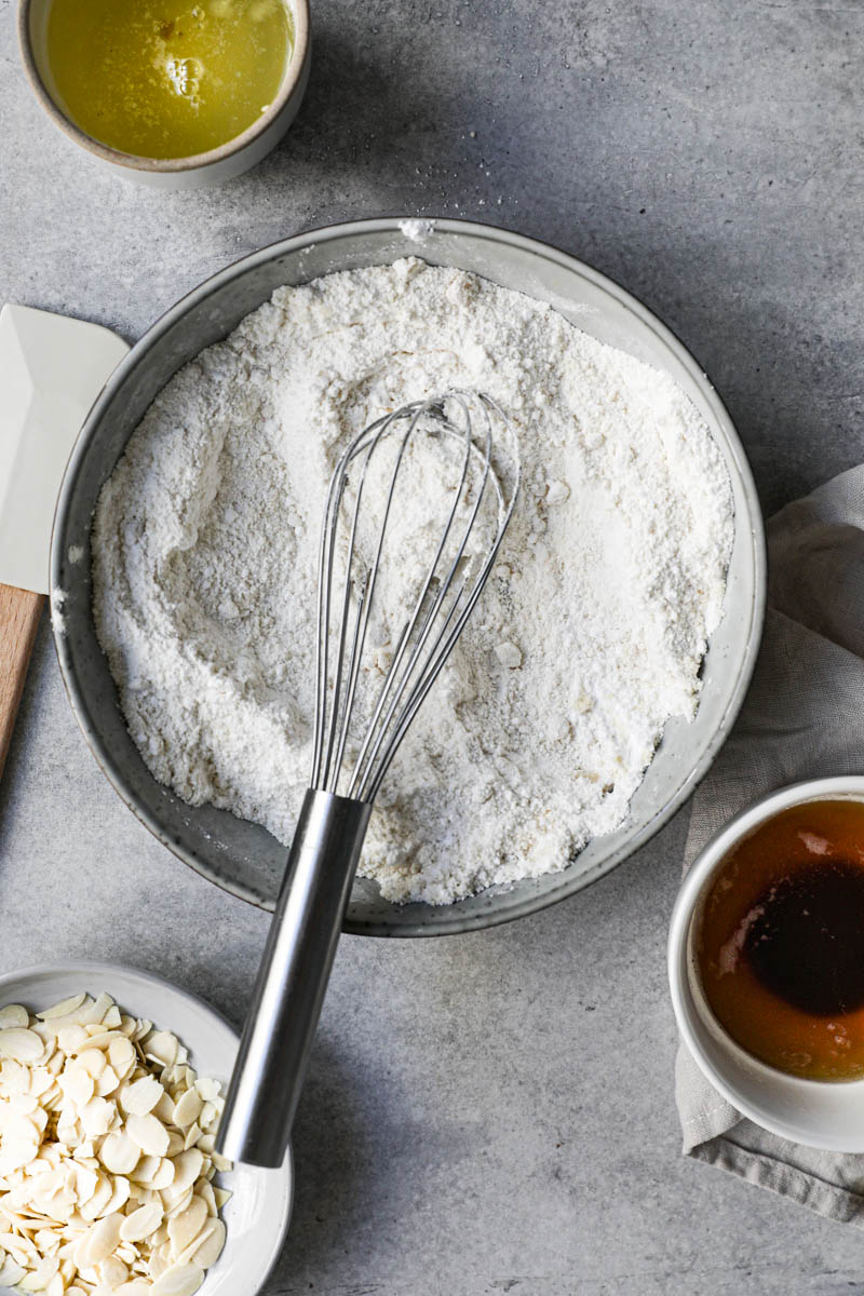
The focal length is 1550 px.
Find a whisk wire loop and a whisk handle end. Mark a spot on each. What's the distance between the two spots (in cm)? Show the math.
Whisk wire loop: pixel (430, 596), depth ≈ 51.2 cm
Whisk handle end: pixel (293, 979), depth ≈ 44.8 cm
Offset across the image ≈ 11.9 cm
Depth offset = 51.2 - 44.8 = 6.4 cm
Distance = sqrt(offset across the image^2 + depth offset^2) = sqrt(11.9^2 + 6.4^2) = 13.5 cm
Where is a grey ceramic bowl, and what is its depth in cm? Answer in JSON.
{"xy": [213, 323], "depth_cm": 50.5}
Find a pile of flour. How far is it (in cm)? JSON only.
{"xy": [528, 631], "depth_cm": 51.4}
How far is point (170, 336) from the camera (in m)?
0.496
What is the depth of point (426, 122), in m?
0.539
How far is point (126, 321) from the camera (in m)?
0.543
